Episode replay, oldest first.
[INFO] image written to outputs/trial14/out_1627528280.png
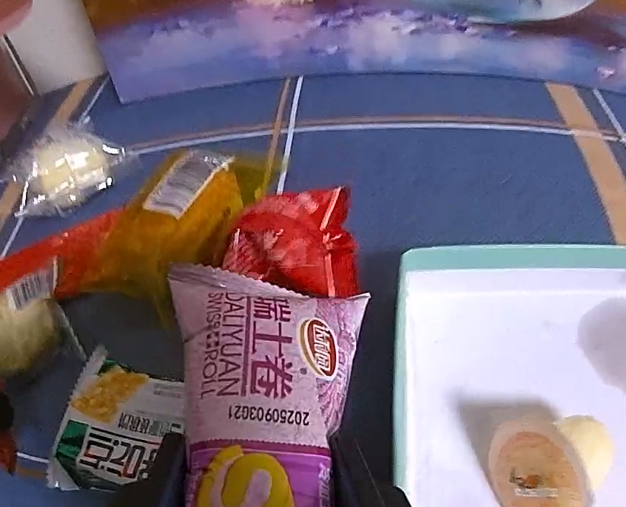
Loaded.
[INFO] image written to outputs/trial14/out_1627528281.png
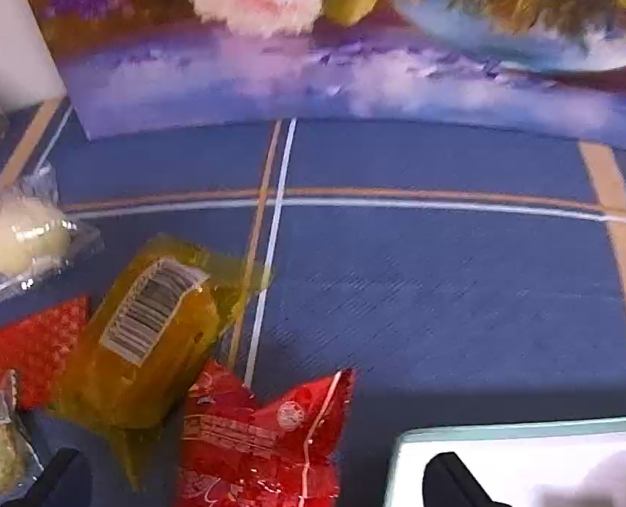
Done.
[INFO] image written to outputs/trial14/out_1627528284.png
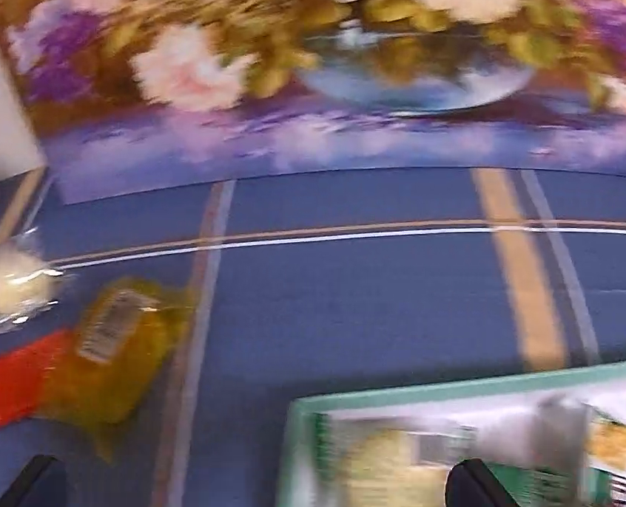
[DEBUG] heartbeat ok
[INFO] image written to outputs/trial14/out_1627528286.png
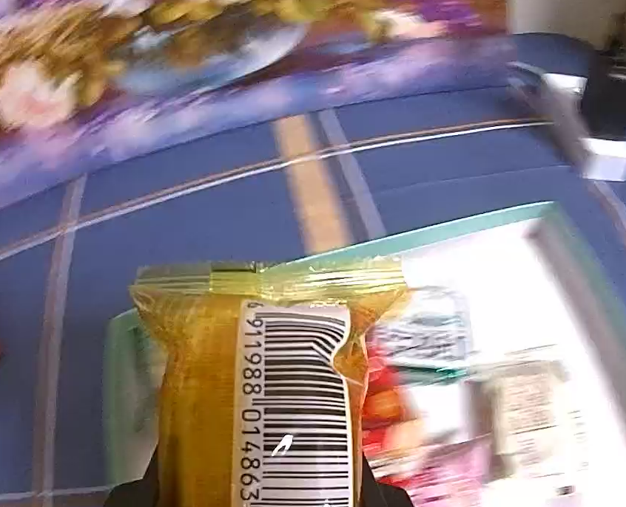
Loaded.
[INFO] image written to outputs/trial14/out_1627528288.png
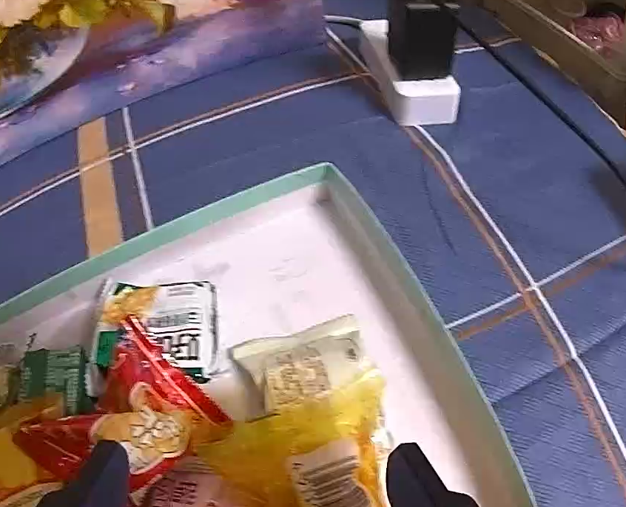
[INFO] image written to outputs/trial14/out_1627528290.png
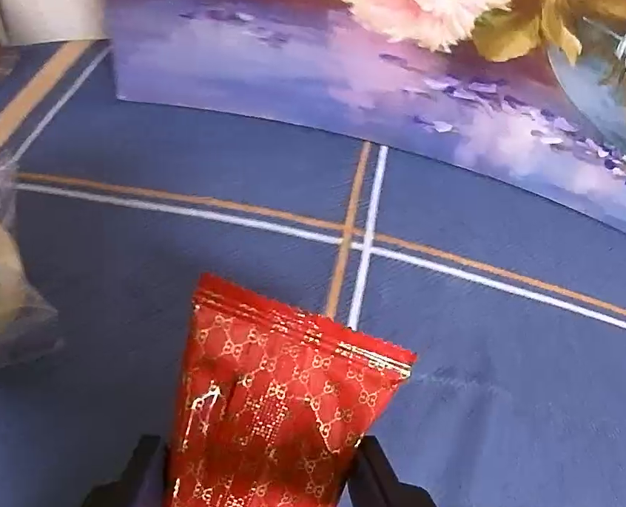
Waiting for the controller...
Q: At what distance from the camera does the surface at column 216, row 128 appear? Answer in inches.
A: About 9.5 in from the camera.
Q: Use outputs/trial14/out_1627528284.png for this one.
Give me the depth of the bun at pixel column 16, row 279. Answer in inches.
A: About 10.6 in.
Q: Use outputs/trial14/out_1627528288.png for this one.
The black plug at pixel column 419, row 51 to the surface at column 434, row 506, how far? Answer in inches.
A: Approximately 11.3 in.
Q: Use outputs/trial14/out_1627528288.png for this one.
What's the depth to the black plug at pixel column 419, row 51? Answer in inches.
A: Looks like 11.3 in.
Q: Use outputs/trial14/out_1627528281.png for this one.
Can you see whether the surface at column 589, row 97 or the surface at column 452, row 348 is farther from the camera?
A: I think the surface at column 589, row 97.
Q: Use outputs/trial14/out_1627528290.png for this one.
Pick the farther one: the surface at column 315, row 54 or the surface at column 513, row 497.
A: The surface at column 315, row 54 is farther.
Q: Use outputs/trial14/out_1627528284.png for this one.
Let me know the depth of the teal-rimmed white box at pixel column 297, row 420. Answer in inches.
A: Approximately 7.7 in.
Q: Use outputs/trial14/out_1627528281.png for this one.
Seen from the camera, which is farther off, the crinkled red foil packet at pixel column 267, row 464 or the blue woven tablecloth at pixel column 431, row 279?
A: The blue woven tablecloth sits farther back.
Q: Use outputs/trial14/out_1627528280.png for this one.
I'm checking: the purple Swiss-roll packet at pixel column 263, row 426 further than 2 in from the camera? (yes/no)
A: yes
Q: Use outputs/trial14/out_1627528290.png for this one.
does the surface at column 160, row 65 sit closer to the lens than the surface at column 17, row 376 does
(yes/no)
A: no
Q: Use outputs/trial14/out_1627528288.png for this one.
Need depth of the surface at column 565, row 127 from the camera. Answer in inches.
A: Roughly 12.8 in.
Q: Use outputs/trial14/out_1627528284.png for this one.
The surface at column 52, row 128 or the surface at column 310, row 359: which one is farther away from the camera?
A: That would be the surface at column 52, row 128.
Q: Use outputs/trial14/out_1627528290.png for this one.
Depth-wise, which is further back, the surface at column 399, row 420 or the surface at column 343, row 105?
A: The farther one is the surface at column 343, row 105.
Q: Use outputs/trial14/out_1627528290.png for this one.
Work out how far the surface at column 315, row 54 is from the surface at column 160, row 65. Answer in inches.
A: Looks like 3.4 in.
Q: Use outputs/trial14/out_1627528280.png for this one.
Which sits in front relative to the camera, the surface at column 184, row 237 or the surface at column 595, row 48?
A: The closer one is the surface at column 184, row 237.
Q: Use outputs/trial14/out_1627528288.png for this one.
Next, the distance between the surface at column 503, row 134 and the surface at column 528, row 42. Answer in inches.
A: That's roughly 6.9 in.
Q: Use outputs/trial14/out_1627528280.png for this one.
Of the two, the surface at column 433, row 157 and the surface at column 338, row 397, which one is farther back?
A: The surface at column 433, row 157 is further away.
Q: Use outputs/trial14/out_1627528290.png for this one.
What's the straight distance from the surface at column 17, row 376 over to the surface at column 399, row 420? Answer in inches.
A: 6.1 in
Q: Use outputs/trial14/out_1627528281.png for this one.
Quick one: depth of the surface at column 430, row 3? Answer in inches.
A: It's 8.8 in away.
